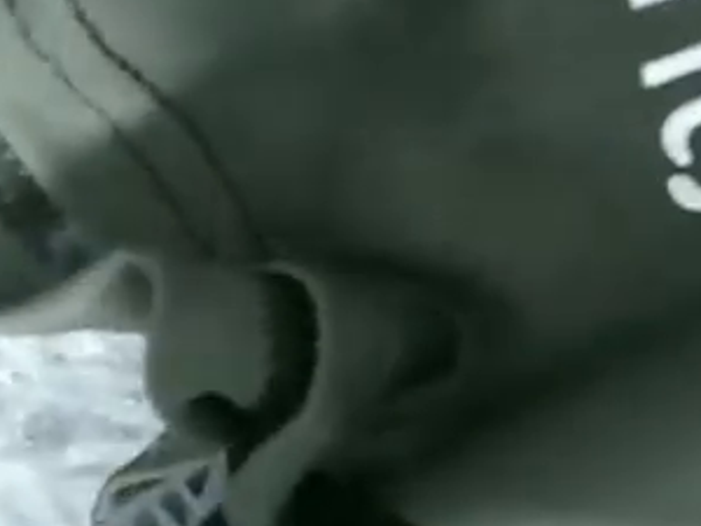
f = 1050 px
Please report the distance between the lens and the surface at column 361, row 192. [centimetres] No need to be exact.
Estimated at 11 cm.
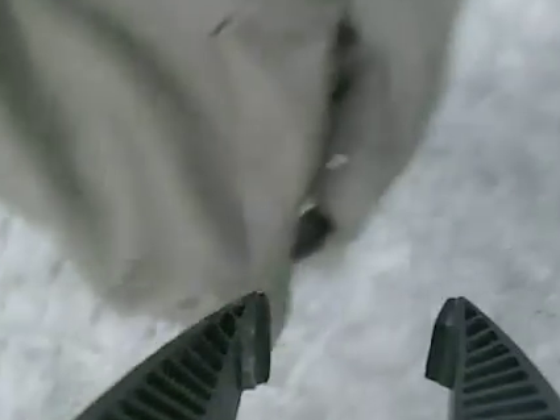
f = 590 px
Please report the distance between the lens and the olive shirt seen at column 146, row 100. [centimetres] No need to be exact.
Estimated at 20 cm.
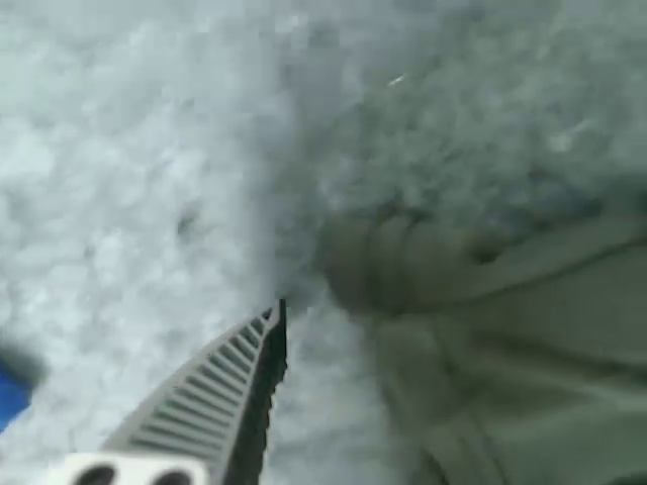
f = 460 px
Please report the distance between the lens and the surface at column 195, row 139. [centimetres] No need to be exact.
Estimated at 11 cm.
